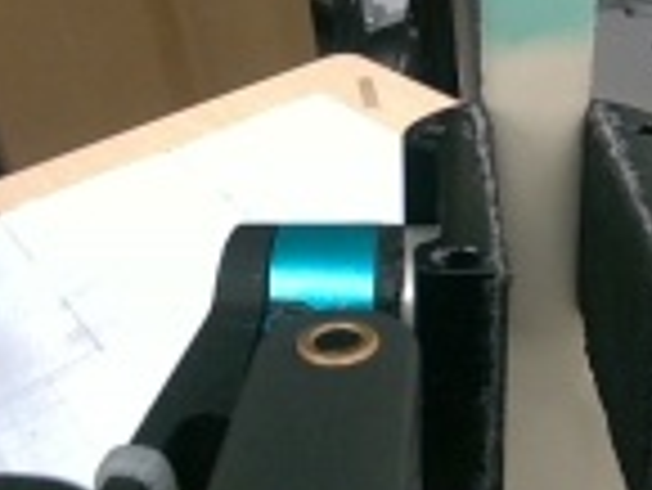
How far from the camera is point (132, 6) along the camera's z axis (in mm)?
2026

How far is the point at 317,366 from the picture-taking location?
66mm

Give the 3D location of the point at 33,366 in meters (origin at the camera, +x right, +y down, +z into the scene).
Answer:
(-0.156, 0.064, 0.561)

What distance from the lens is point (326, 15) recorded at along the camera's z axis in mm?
2349

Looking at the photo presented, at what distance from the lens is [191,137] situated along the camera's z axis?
795 millimetres

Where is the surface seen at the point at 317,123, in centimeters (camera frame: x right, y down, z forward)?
(-0.5, -9.6, 76.6)

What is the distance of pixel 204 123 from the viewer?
81.6 cm

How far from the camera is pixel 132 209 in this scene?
2.281ft

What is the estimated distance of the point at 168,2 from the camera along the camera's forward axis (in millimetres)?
2064

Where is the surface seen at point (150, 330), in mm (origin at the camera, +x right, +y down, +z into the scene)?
(-96, 46, 568)

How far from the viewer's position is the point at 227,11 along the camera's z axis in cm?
213.7

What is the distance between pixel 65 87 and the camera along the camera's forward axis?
2.022m
